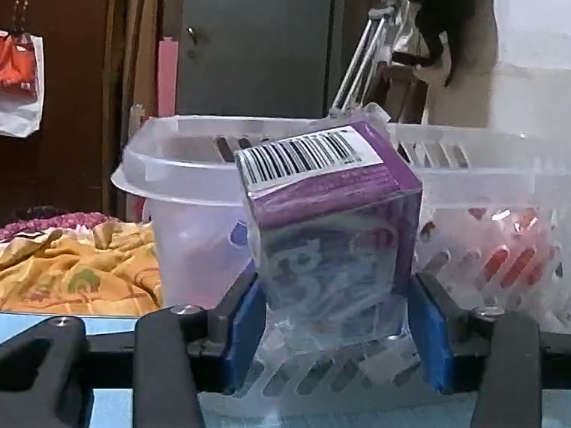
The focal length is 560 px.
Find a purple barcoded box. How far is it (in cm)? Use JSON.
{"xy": [332, 227], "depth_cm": 13.4}
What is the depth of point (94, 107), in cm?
225.9
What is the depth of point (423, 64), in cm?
153.1
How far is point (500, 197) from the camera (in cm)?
24.0
